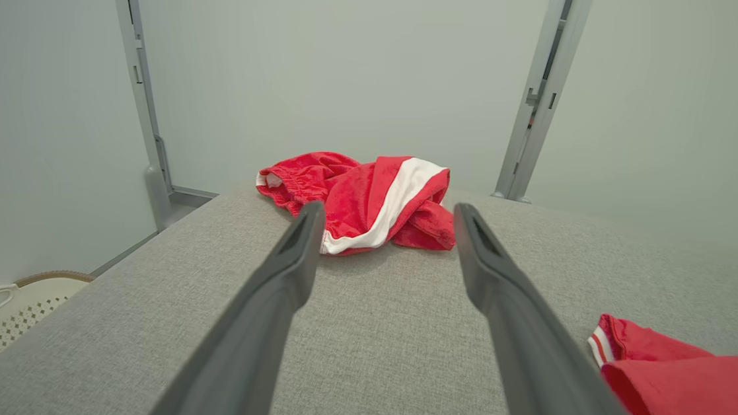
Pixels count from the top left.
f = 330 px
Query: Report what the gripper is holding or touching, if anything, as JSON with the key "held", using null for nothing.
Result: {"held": null}
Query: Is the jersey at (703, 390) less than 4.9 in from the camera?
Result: No.
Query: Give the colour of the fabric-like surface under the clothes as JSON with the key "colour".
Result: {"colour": "grey"}
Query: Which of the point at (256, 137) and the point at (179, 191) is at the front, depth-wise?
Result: the point at (256, 137)
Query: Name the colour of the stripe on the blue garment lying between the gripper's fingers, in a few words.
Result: The garment is red; its stripe is white.
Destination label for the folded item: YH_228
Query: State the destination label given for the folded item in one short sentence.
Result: The destination label for the folded item is YH_228.
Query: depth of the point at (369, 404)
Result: About 8.6 in from the camera.
